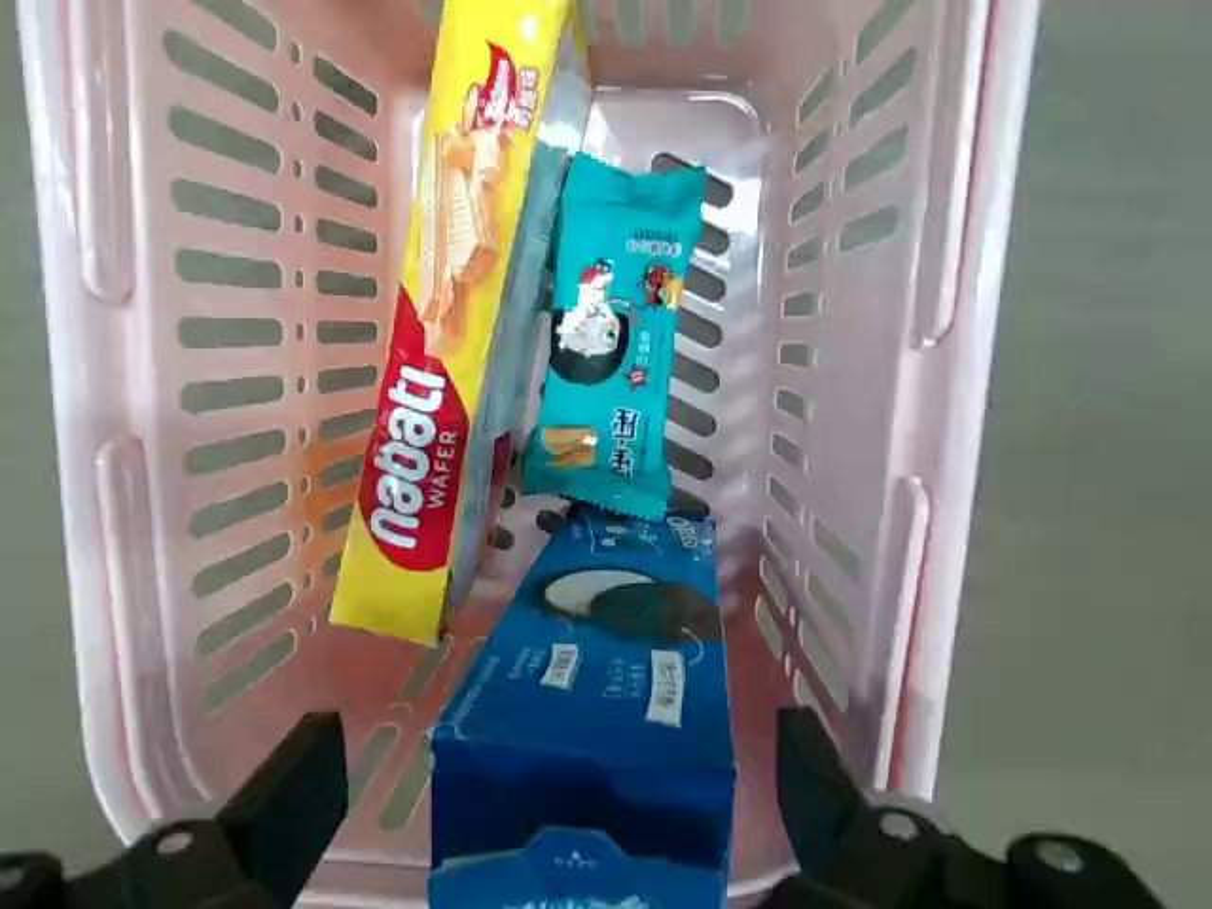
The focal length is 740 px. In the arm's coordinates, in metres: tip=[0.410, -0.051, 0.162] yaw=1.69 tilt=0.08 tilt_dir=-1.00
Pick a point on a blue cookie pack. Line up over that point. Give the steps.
Blue cookie pack: pixel (588, 730)
Going straight down, the gripper lands at: (568, 714)
Gap right in the image ≈ 0.006 m
Gap up in the image ≈ 0.004 m
Image right, in the arm's axes = (cos(yaw), sin(yaw)) = (cos(1.69), sin(1.69)) = (-0.119, 0.993)
Image up, in the arm's axes = (-sin(yaw), cos(yaw)) = (-0.993, -0.119)
Move = gap right · image right + gap up · image up = 0.006 · (-0.119, 0.993) + 0.004 · (-0.993, -0.119) = (-0.005, 0.005) m
Target = tip + move = (0.410, -0.051) + (-0.005, 0.005) = (0.405, -0.046) m
Distance to move = √((-0.005)² + 0.005²) = 0.007 m
Lined up before the move (within 0.02 m)? 0.007 < 0.02, so yes
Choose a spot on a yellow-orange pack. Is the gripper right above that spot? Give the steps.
Yellow-orange pack: pixel (445, 360)
Going straight down, the gripper lands at: (568, 714)
Gap right in the image ≈ -0.041 m
Gap up in the image ≈ 0.074 m
Image right, in the arm's axes = (cos(yaw), sin(yaw)) = (cos(1.69), sin(1.69)) = (-0.119, 0.993)
Image up, in the arm's axes = (-sin(yaw), cos(yaw)) = (-0.993, -0.119)
Move = gap right · image right + gap up · image up = -0.041 · (-0.119, 0.993) + 0.074 · (-0.993, -0.119) = (-0.069, -0.050) m
Target = tip + move = (0.410, -0.051) + (-0.069, -0.050) = (0.341, -0.101) m
Distance to move = √((-0.069)² + (-0.050)²) = 0.085 m
Lined up (within 0.02 m)? 0.085 ≥ 0.02, so no
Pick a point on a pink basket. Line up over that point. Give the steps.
Pink basket: pixel (86, 379)
Going straight down, the gripper lands at: (568, 714)
Gap right in the image ≈ -0.107 m
Gap up in the image ≈ 0.072 m
Image right, in the arm's axes = (cos(yaw), sin(yaw)) = (cos(1.69), sin(1.69)) = (-0.119, 0.993)
Image up, in the arm's axes = (-sin(yaw), cos(yaw)) = (-0.993, -0.119)
Move = gap right · image right + gap up · image up = -0.107 · (-0.119, 0.993) + 0.072 · (-0.993, -0.119) = (-0.059, -0.115) m
Target = tip + move = (0.410, -0.051) + (-0.059, -0.115) = (0.351, -0.166) m
Distance to move = √((-0.059)² + (-0.115)²) = 0.129 m
Lined up before the move (within 0.02 m)? 0.129 ≥ 0.02, so no
